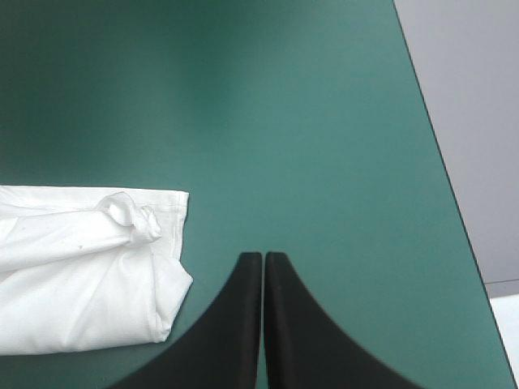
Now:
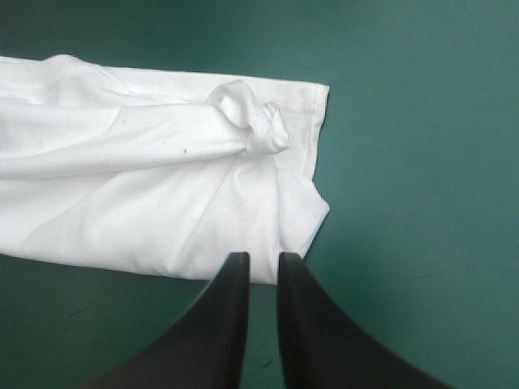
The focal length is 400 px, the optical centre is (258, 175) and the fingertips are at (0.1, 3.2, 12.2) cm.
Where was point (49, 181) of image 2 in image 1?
out of view
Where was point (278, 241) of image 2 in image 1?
[154, 307]
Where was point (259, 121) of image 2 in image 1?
[139, 220]
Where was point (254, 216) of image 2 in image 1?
[135, 290]
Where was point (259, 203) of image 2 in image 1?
[139, 280]
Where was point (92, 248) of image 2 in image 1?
out of view
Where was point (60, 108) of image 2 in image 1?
out of view
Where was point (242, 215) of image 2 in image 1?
[126, 290]
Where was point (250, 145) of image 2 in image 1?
[133, 238]
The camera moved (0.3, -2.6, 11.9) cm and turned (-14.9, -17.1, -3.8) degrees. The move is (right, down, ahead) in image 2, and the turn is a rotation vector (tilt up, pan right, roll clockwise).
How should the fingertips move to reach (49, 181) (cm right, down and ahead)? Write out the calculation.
Same point in image 1: out of view, so can't triangulate
Depth by eye: about 30.3 cm
Right of the camera: about -15.6 cm
Down from the camera: about 0.4 cm
From the fingertips = (right, down, depth) - fingertips = (-15.6, 0.4, 30.3) - (0.1, 3.2, 12.2) = (-15.7, -2.8, 18.1) cm
Between the fingers? no
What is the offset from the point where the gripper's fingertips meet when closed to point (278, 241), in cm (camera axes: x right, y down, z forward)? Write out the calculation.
Same point in image 1: (154, 307)
Lens distortion: small
Without the rotation = (154, 307) rotated by (14.9, 17.1, 3.8) degrees = (274, 193)
Disparity in y = 193 - 241 = -48 px
Pixels from centre = 193 - 175 = 18 px
Depth = (focal length * move down - pixels from centre * move ahead) / disparity = (400 * (-2.6) - 18 * 11.9) / (-48) = (-1040 - 214.2) / (-48) = -1254.2 / (-48) = 26.1 cm
Right of the camera = (x - centre x) * depth / focal length = (278 - 258) * 26.1 / 400 = 1.3 cm
Down from the camera = (y - centre y) * depth / focal length = (241 - 175) * 26.1 / 400 = 4.3 cm
From the fingertips = (right, down, depth) - fingertips = (1.3, 4.3, 26.1) - (0.1, 3.2, 12.2) = (1.2, 1.1, 13.9) cm
Between the fingers? no
